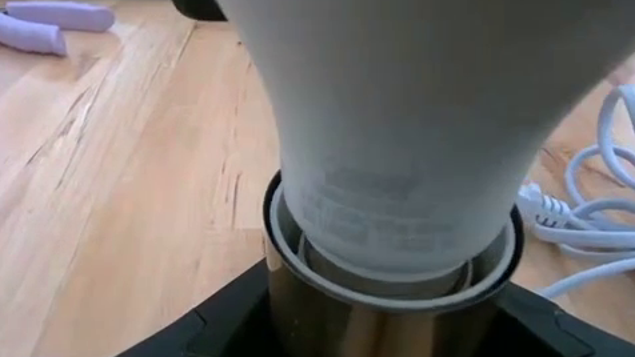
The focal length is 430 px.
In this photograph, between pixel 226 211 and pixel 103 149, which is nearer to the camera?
pixel 226 211

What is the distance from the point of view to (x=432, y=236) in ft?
0.20

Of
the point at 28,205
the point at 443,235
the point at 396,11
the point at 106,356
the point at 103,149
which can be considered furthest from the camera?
the point at 103,149

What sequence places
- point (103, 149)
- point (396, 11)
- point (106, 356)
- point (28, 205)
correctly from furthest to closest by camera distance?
point (103, 149) > point (28, 205) > point (106, 356) > point (396, 11)

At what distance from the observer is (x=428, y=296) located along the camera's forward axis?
0.221ft

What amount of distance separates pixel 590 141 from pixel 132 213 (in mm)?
243

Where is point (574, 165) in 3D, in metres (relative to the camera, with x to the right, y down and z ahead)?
(0.123, -0.006, 0.202)

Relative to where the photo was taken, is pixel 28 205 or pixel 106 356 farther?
pixel 28 205

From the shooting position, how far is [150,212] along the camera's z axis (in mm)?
182

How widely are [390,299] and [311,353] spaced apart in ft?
0.07

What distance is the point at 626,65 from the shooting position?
34.2 cm

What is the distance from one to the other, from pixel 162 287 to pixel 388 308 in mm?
113

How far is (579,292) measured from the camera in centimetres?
15.4

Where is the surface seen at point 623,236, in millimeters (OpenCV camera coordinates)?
(103, 20, 141)

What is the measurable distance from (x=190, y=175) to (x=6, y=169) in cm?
8.3

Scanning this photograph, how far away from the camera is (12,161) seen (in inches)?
8.08

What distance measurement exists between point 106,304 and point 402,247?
12.2 cm

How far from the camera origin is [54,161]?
207mm

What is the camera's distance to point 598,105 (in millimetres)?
278

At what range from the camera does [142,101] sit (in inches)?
10.17

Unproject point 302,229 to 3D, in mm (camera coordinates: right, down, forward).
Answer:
(-2, 8, 70)
